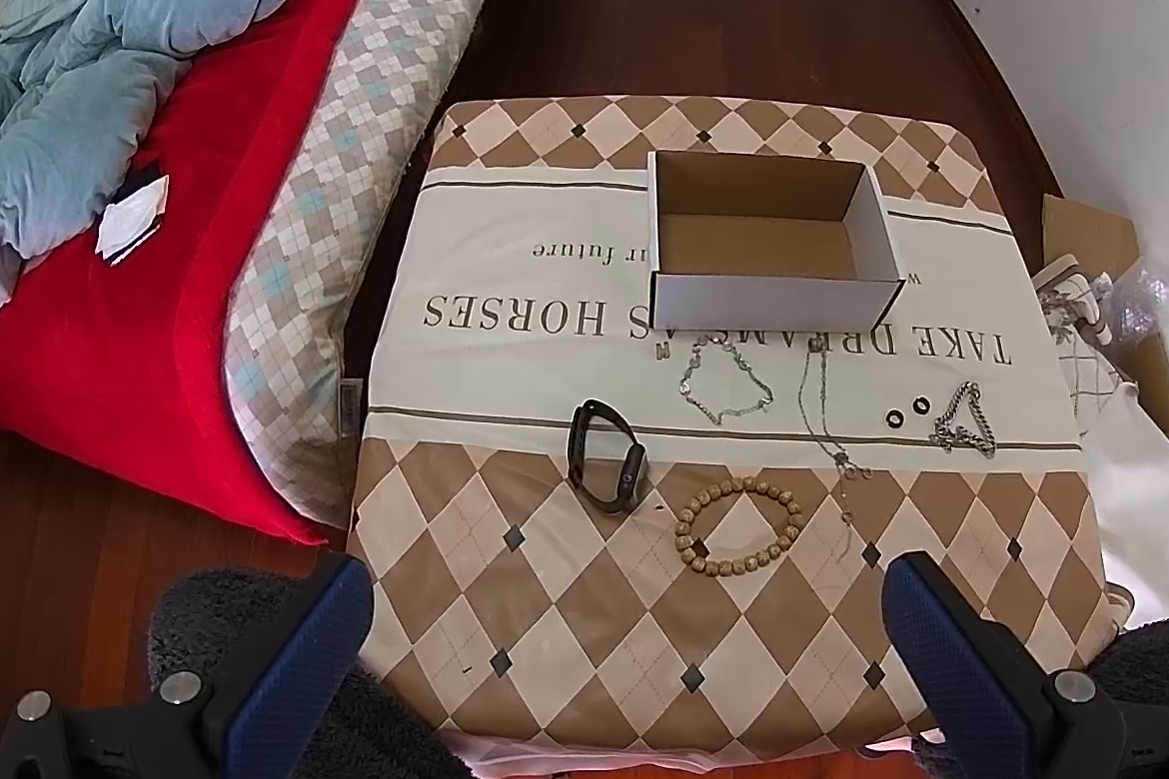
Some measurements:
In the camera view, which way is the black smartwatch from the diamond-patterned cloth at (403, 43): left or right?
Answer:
Right
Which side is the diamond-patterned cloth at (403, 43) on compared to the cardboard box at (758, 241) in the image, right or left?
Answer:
Left
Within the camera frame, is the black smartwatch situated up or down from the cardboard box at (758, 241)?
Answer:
Down
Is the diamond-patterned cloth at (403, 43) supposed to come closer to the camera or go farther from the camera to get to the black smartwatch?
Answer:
Closer
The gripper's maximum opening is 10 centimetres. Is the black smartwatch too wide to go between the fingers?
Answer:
No
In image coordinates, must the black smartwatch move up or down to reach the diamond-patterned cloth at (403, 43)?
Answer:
Up
